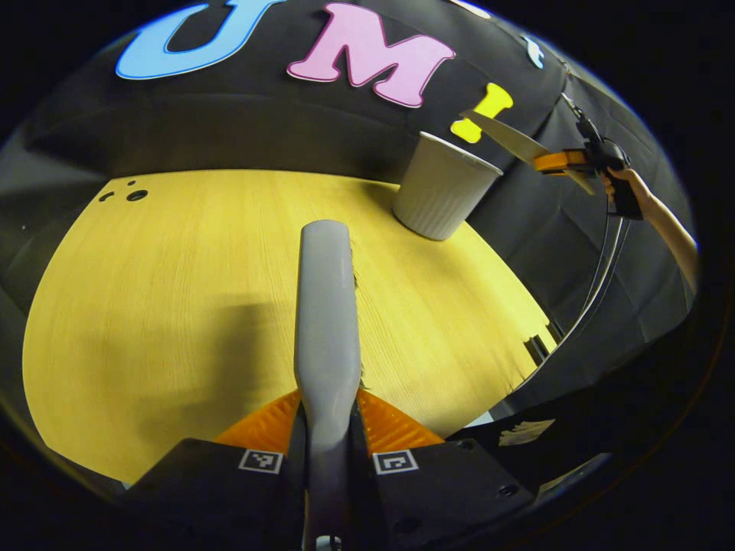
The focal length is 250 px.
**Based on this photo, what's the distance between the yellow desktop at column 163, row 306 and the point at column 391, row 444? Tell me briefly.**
Around 28.7 cm.

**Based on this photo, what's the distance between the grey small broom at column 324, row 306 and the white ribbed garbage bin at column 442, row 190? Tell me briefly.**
Around 44.0 cm.

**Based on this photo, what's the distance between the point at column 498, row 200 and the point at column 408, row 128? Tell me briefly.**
Around 43.2 cm.

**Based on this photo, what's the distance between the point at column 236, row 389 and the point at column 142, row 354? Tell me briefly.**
Around 11.5 cm.

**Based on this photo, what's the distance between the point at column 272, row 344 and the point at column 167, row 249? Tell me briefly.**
Around 23.4 cm.

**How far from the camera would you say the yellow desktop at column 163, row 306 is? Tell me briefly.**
It's roughly 21.3 cm from the lens.

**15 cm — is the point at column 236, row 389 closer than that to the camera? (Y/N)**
N

